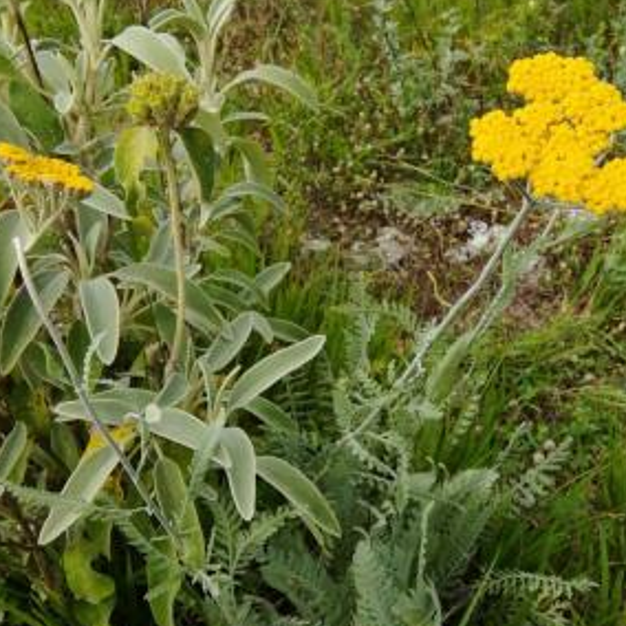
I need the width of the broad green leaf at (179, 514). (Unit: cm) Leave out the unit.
1.8
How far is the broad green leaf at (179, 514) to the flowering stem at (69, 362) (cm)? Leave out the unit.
13.7
